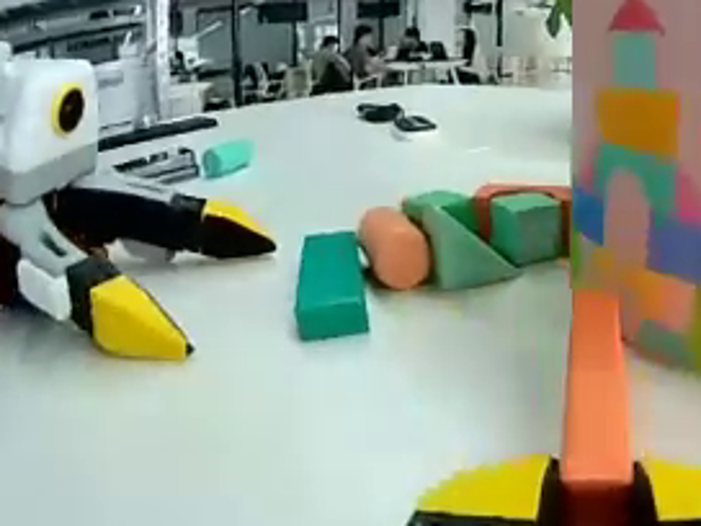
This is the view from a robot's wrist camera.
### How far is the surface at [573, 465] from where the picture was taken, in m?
0.098

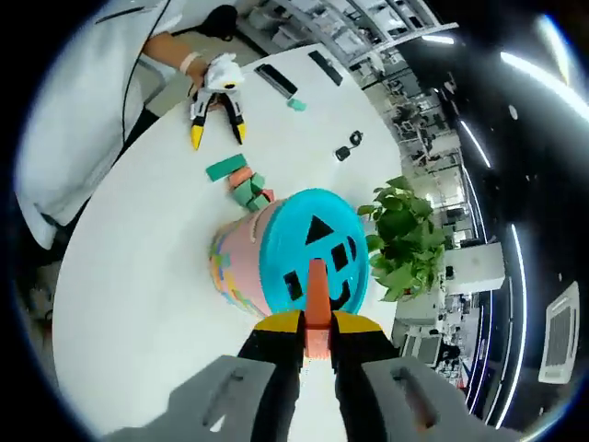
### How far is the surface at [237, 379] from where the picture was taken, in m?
0.046

